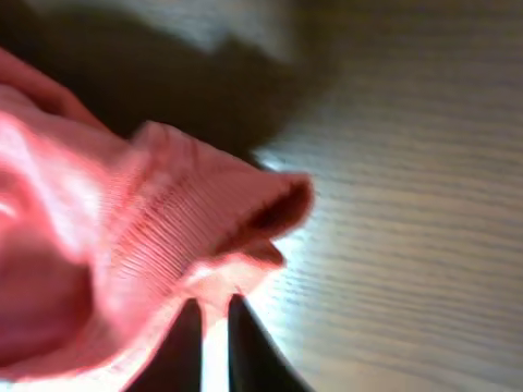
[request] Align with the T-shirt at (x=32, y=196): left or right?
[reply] left
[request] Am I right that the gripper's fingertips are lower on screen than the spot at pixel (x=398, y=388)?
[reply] no
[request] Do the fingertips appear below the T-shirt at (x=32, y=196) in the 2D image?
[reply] yes
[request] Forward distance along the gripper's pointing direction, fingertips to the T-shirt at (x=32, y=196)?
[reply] 3.3cm
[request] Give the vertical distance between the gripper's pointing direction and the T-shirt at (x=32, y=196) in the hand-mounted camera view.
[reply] 2.2cm up
